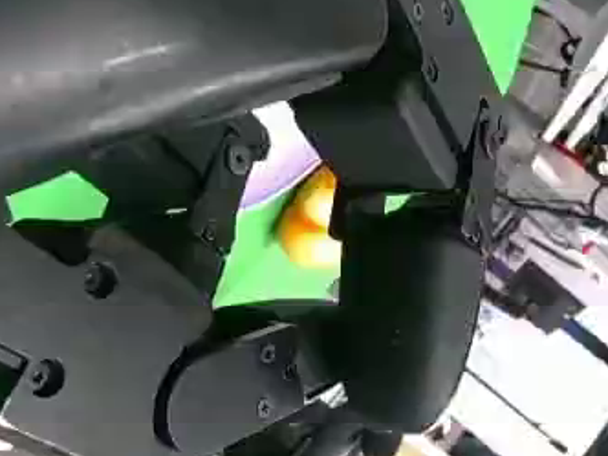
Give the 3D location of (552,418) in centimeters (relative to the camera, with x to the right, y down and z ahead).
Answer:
(158.3, 122.6, 442.8)

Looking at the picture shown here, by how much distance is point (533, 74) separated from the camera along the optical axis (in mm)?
3501

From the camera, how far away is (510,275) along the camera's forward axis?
4240 millimetres

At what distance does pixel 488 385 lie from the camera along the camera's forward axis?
453.2cm

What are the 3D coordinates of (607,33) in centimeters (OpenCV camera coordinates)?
(51.8, -33.6, 119.0)

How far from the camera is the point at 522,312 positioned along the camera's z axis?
4.26 meters

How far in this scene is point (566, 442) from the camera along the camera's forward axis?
14.472 ft

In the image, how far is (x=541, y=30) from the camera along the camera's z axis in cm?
334.3

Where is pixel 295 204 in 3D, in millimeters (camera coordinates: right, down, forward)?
(-5, -18, 550)

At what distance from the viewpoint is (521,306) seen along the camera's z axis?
13.962 ft

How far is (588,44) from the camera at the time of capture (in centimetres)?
128.1

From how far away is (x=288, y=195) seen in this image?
53.8 centimetres
